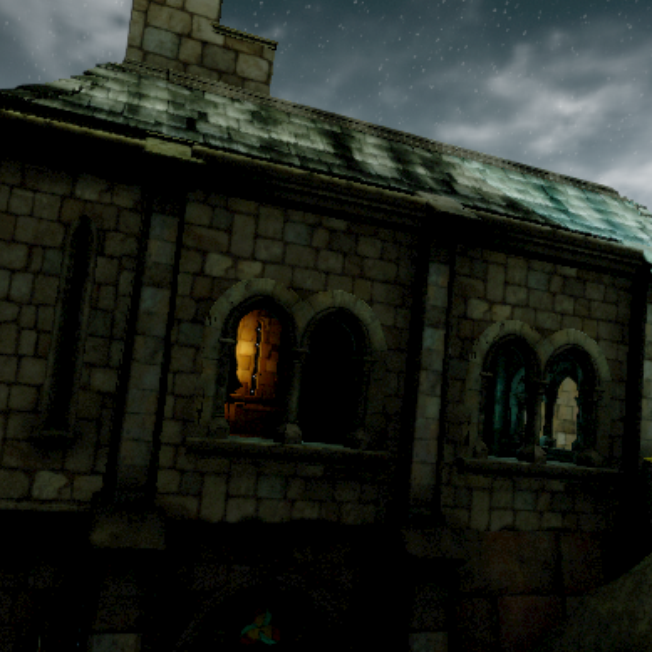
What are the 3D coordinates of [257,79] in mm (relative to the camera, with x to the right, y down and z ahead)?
(-1142, -3920, 8564)

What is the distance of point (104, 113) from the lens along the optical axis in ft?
20.9

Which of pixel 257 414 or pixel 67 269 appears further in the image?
pixel 257 414

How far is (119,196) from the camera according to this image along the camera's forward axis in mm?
6229

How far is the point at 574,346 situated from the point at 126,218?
6692mm

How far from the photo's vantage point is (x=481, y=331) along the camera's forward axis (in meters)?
7.93

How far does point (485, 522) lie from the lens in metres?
7.70

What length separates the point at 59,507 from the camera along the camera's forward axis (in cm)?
560

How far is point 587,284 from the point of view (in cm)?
876

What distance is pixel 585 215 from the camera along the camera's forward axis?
31.9 feet

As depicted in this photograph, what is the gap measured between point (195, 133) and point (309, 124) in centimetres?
213

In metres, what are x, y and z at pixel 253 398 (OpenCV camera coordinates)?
(-2.60, 2.51, 18.48)

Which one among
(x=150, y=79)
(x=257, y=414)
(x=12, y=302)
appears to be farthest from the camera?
(x=257, y=414)

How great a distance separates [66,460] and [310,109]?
6368 mm

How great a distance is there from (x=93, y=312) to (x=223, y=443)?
2161 mm

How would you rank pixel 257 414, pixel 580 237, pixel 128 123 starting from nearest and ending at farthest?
pixel 128 123, pixel 580 237, pixel 257 414

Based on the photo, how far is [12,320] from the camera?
565 centimetres

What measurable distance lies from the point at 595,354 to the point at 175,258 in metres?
6.49

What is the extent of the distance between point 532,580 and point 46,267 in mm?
7677

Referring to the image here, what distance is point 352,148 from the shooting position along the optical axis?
8.34 meters

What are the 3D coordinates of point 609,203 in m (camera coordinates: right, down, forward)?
(5.11, -2.24, 10.53)

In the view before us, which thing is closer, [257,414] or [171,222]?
[171,222]

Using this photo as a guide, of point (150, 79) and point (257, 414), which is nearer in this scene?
point (150, 79)
